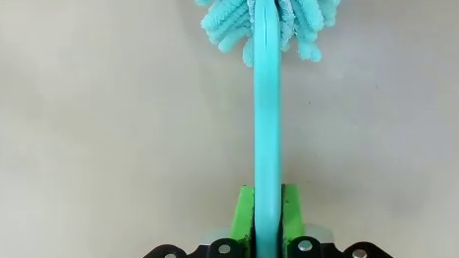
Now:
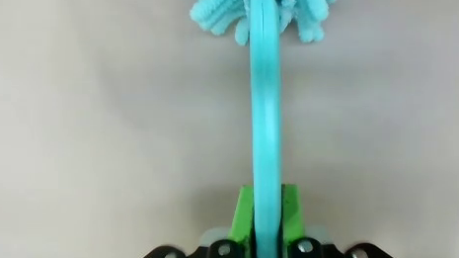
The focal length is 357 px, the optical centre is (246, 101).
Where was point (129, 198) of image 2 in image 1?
[180, 114]
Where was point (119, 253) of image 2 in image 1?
[156, 157]
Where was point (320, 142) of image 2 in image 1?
[329, 106]
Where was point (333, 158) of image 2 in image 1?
[335, 120]
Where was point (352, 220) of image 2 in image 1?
[339, 171]
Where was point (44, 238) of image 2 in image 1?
[95, 135]
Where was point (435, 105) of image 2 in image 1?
[416, 103]
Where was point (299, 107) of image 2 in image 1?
[320, 77]
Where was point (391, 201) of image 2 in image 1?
[370, 164]
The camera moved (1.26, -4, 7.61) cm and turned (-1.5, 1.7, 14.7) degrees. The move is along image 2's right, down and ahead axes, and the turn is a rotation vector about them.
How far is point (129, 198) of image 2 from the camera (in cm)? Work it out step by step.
In image 1: (180, 114)
Lens distortion: too large to triangulate
Depth by eye: about 19.9 cm
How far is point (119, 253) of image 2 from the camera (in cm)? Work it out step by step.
In image 1: (156, 157)
Lens distortion: too large to triangulate
Depth by eye: about 20.2 cm
